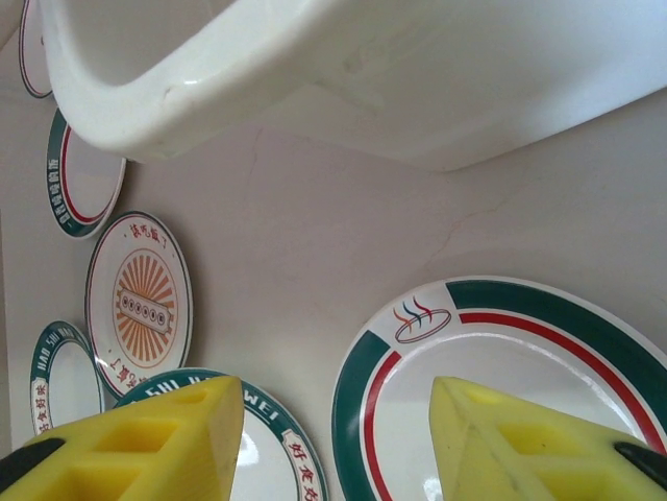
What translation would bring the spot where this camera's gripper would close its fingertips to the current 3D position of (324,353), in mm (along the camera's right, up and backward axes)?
(-6, -34, -176)

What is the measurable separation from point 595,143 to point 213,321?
0.284 metres

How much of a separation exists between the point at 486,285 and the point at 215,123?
15.9cm

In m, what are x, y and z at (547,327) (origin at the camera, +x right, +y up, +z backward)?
(0.098, -0.035, -0.185)

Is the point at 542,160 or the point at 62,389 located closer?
the point at 542,160

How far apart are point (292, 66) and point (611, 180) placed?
176 mm

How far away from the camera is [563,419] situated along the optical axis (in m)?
0.070

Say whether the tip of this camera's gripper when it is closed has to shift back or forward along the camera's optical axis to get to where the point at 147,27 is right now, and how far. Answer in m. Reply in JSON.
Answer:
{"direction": "forward", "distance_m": 0.022}

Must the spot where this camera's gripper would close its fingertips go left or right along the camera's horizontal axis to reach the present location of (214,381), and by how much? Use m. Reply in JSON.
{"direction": "left", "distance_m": 0.026}

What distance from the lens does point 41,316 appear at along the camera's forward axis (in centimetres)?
53.2

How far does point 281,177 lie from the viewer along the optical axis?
294mm

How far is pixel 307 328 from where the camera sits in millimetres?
278

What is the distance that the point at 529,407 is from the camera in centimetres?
7.5

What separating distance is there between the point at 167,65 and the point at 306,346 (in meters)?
0.229

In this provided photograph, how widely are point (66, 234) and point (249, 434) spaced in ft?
1.056

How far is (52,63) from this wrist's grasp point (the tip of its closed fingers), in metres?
0.107

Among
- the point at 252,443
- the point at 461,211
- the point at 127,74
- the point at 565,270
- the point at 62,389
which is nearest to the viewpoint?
the point at 127,74

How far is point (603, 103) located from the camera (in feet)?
0.543

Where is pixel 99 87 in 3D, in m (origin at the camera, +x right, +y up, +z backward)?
(-0.051, 0.036, -0.089)

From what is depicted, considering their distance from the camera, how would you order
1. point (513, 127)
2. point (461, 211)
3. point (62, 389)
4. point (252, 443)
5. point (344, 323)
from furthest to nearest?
point (62, 389) > point (252, 443) > point (344, 323) > point (461, 211) > point (513, 127)

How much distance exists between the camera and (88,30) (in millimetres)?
101

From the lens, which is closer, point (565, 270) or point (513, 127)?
point (513, 127)

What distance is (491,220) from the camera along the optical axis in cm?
21.0

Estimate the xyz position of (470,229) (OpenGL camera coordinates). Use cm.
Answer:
(7.3, 1.1, -21.6)

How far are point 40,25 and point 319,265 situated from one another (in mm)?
551

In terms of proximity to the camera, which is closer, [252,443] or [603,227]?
[603,227]

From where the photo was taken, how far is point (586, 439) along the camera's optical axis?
2.51 inches
